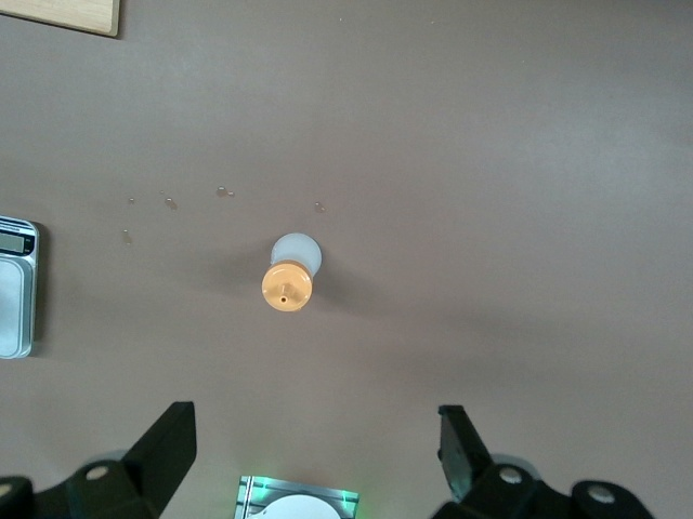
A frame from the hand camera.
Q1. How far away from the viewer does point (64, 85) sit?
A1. 54.6 cm.

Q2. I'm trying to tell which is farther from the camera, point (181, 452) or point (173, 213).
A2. Point (173, 213).

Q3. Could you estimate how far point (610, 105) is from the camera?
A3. 57.0 cm.

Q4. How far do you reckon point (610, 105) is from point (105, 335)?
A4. 79.2 cm.

